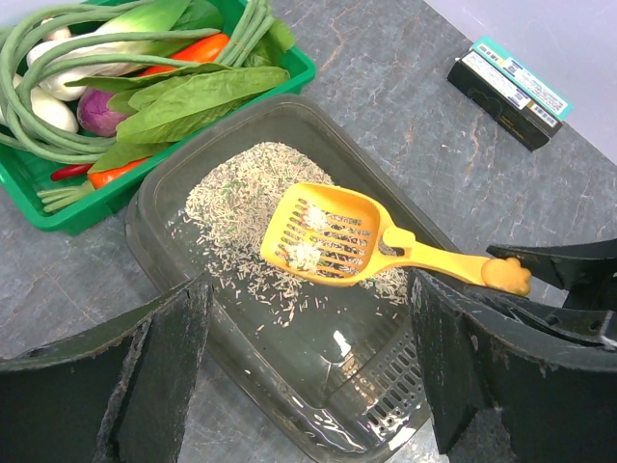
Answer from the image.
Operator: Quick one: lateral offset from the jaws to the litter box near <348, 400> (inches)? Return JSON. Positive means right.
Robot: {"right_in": 1.3}
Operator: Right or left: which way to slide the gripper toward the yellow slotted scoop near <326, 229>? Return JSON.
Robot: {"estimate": "right"}
